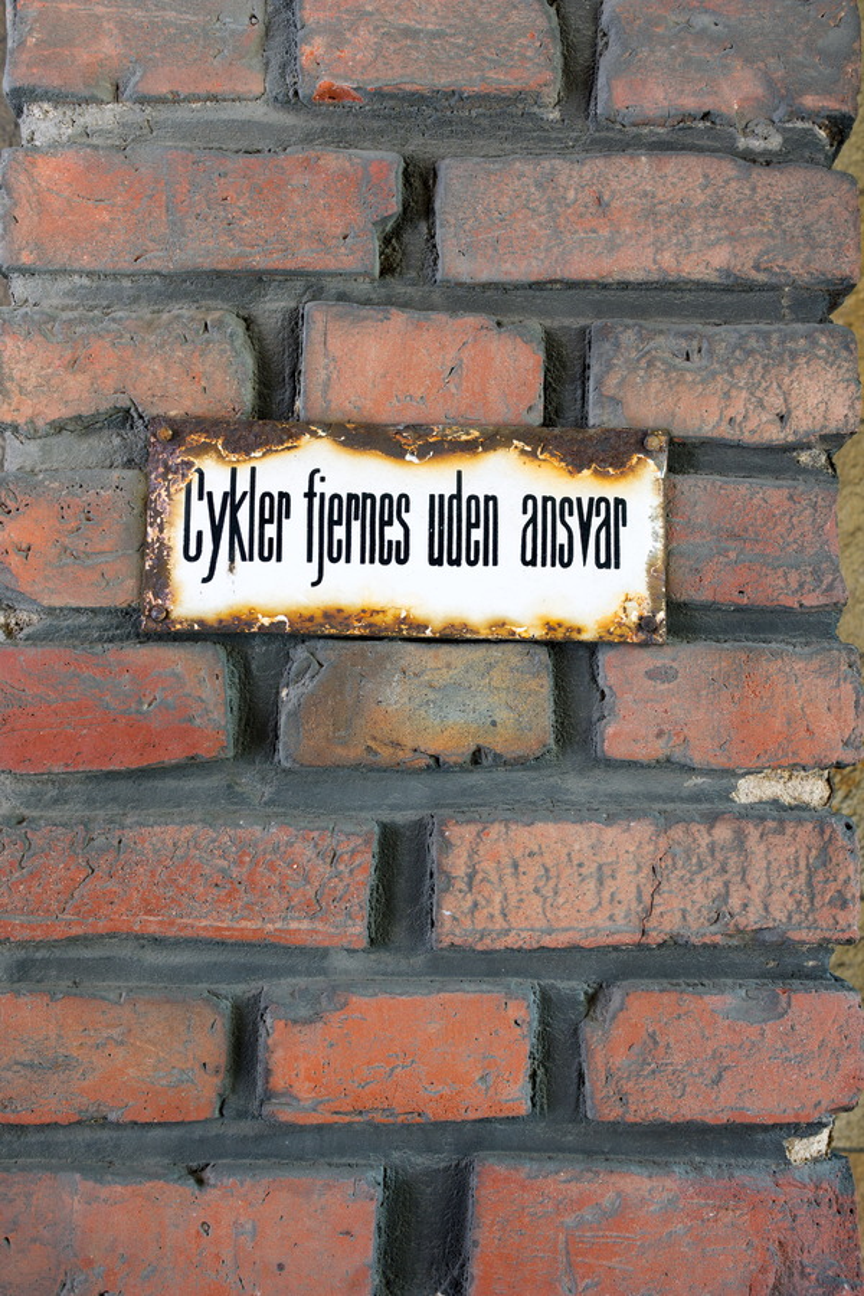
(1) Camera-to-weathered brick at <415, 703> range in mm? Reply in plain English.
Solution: Relative to the camera, the weathered brick at <415, 703> sits at a depth of 495 mm.
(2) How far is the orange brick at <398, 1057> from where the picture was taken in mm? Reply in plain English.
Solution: From the lens, the orange brick at <398, 1057> is about 482 mm away.
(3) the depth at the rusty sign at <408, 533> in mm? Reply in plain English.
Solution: The z-distance from the camera to the rusty sign at <408, 533> is 496 mm.
